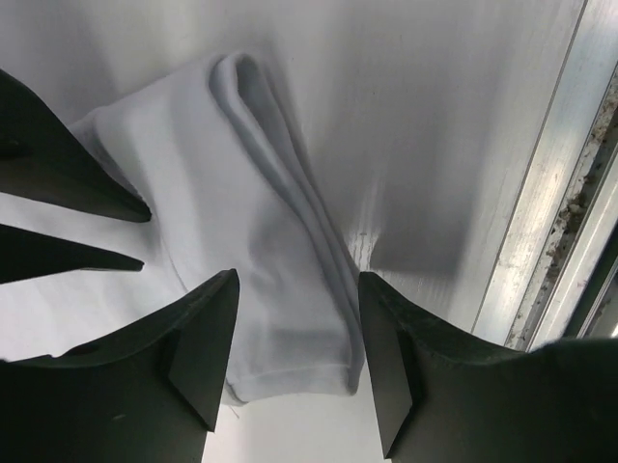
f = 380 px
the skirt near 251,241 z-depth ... 7 in
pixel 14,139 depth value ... 5 in
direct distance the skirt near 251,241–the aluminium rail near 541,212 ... 4 in
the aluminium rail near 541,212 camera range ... 5 in
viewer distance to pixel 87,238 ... 8 in
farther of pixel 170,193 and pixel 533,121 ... pixel 170,193
